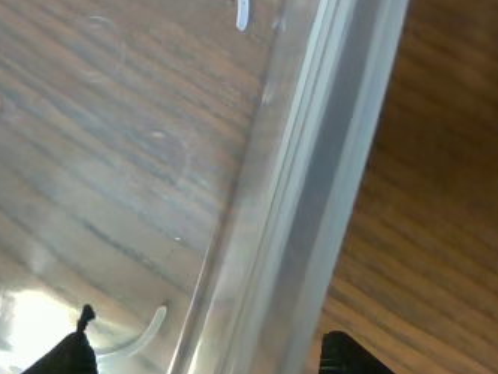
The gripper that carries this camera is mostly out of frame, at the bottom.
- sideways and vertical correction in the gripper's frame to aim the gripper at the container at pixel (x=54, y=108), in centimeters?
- 5.0 cm to the left, 3.1 cm up.
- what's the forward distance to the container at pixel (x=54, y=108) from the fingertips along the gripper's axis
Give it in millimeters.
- Approximately 84 mm.
